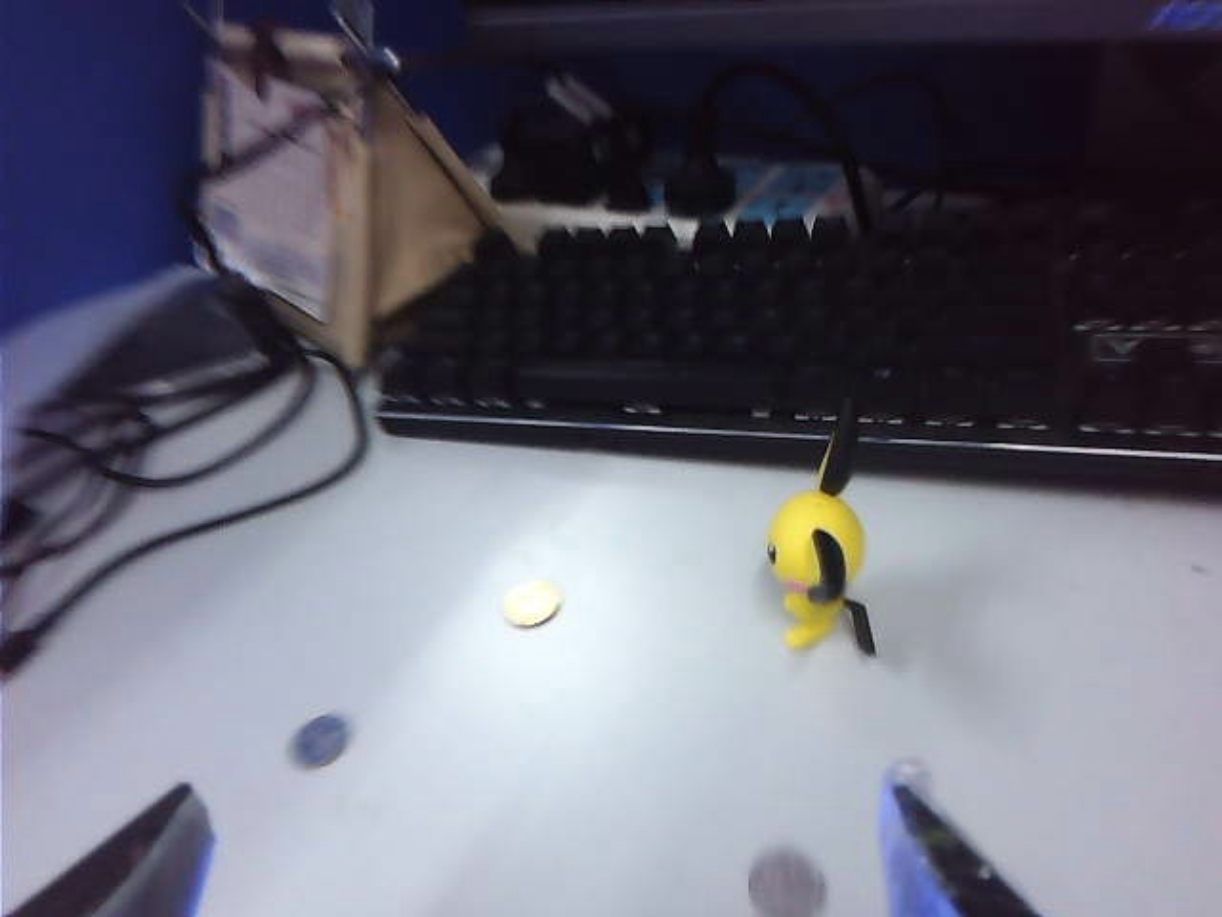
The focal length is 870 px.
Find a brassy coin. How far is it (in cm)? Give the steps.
Pixel: (531, 604)
Edge pixels: (503, 604), (562, 604)
Span in the image = 562 - 503 = 59 px
Physical span: about 2.2 cm
Distance from the camera = focal length * physical span / span in the image = 870 * 2.2 / 59 = 32.4 cm
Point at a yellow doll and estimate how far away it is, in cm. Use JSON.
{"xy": [820, 554], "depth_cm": 23.9}
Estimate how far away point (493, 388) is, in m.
0.38
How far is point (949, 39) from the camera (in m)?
0.31
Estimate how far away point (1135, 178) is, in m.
0.38
